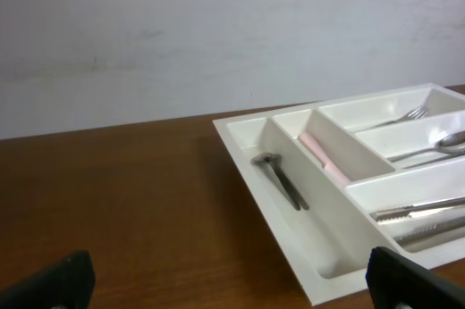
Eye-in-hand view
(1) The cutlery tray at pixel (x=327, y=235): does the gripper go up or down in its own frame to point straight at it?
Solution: down
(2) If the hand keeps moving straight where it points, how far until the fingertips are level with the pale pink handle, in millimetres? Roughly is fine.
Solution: 384
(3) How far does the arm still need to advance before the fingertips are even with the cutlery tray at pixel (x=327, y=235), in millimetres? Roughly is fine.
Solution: 178
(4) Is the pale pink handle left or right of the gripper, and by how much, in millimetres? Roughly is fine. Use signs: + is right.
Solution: 126
